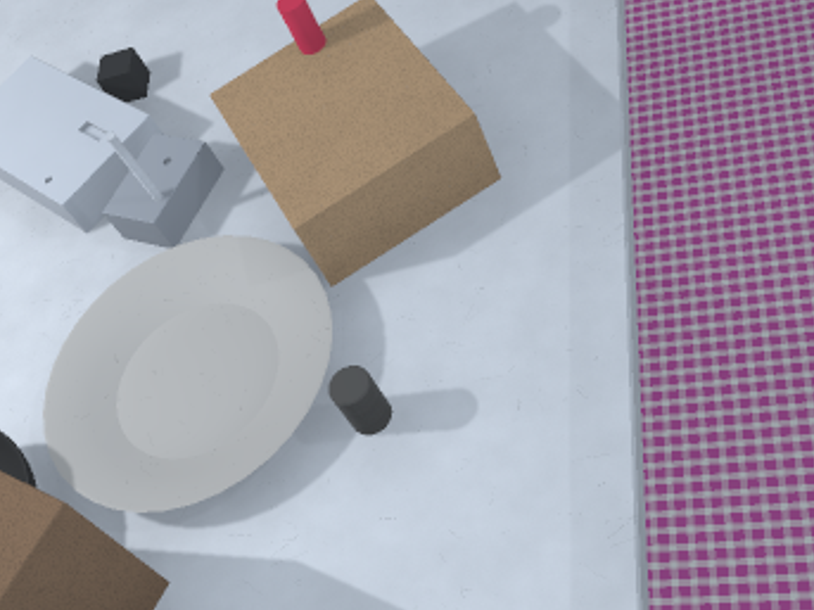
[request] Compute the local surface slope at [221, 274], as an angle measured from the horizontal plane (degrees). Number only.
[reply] 24
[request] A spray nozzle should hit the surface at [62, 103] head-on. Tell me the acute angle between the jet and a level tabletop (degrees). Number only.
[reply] 90
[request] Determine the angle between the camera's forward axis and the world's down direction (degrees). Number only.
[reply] 39
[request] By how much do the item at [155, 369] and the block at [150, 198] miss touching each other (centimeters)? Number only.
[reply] 2
